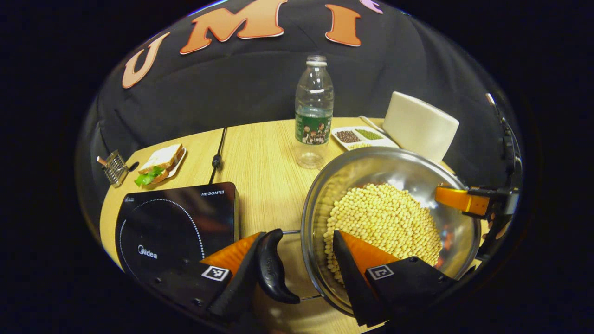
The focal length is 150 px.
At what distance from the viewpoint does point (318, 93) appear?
17.1 cm

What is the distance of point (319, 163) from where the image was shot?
0.25 m

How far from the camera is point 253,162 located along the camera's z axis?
10.58 inches

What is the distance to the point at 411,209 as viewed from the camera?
0.16 m

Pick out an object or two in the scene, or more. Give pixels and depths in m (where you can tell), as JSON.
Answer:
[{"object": "black glass induction cooktop", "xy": [176, 222]}, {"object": "desk", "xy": [265, 153], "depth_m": 0.292}, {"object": "black loop handle", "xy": [274, 269], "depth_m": 0.081}]

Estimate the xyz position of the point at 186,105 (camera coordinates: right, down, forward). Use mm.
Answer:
(-387, -254, 371)

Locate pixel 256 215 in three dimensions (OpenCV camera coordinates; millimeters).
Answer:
(-52, 68, 180)

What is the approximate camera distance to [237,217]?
13.9 cm

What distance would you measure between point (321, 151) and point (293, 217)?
126mm

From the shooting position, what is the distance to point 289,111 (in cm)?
49.6

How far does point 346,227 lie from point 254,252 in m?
0.11

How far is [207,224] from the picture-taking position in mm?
120

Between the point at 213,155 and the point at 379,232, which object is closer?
the point at 379,232

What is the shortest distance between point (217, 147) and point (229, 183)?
0.19m

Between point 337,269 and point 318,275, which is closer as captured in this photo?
point 318,275

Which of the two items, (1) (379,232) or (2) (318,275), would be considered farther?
(1) (379,232)

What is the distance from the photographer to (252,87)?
401 mm

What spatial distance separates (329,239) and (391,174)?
14.4 centimetres
